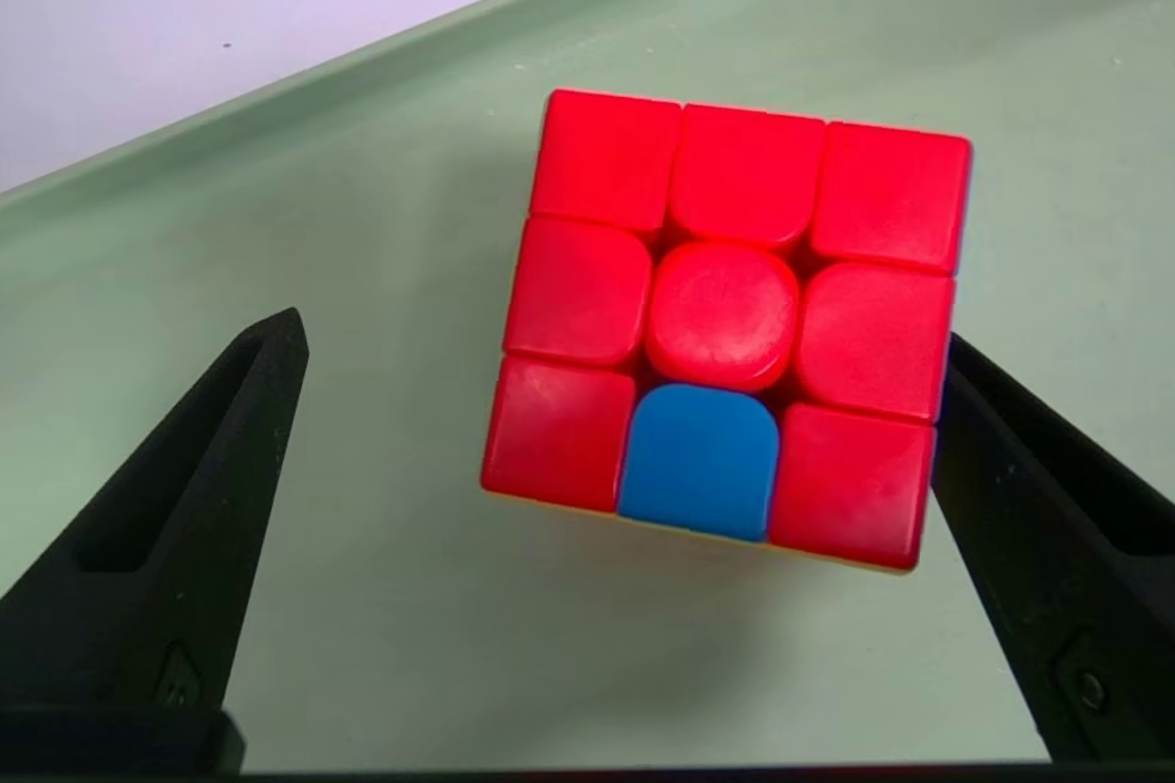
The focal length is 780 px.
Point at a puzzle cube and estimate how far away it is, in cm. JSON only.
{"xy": [731, 320], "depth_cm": 10.0}
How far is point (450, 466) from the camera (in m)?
0.159
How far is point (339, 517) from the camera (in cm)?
16.1
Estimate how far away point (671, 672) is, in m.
0.148
